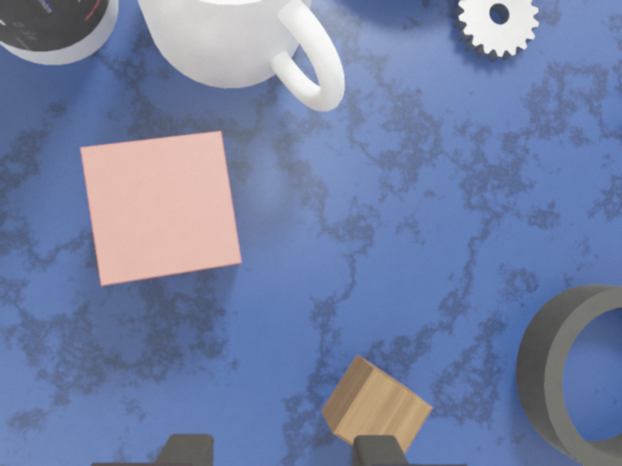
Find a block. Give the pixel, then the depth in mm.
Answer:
(374, 406), 209 mm

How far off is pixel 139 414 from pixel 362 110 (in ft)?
0.611

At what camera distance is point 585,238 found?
265mm

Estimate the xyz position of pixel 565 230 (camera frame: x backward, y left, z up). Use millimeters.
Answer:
(-263, -141, 1)

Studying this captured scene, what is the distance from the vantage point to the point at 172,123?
23.3cm

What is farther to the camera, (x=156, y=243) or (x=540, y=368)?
(x=540, y=368)

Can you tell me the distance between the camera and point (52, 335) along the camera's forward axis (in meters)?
0.220

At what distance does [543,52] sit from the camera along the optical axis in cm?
26.6

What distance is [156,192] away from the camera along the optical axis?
0.590ft

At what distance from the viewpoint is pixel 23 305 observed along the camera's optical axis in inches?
8.63

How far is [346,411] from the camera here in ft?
0.684

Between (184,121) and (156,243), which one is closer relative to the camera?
(156,243)

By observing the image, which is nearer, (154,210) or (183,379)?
(154,210)

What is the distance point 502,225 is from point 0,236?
0.819ft

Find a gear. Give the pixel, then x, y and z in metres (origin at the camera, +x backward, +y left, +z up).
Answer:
(491, 33), at (-0.252, -0.096, 0.106)

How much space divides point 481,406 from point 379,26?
0.208 meters

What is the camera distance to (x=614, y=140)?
0.270 m

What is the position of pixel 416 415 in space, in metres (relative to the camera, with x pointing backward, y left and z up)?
(-0.212, -0.047, -0.081)

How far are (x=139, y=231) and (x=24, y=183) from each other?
0.277 feet
